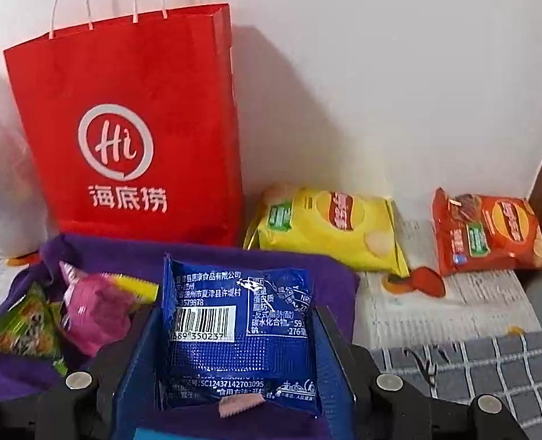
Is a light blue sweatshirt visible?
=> no
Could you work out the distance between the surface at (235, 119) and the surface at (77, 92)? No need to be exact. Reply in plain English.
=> Straight line: 177 millimetres.
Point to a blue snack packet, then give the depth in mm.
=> (236, 338), 103 millimetres
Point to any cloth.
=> (336, 294)
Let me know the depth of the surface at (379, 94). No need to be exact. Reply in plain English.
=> Roughly 388 millimetres from the viewpoint.
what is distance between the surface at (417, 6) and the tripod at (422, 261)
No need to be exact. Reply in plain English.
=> I can't find the tripod in this picture.
